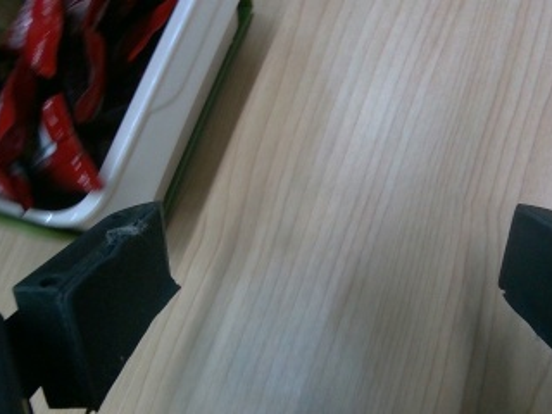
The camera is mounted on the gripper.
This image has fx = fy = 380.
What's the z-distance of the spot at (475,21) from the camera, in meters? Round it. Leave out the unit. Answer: 0.15
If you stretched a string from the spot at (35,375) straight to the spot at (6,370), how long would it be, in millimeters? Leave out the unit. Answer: 13
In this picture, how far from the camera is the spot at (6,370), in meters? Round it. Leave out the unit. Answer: 0.05
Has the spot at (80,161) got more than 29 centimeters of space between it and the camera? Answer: no
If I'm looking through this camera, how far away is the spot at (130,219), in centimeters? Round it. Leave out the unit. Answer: 8
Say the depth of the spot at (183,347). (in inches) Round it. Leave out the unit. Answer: 6
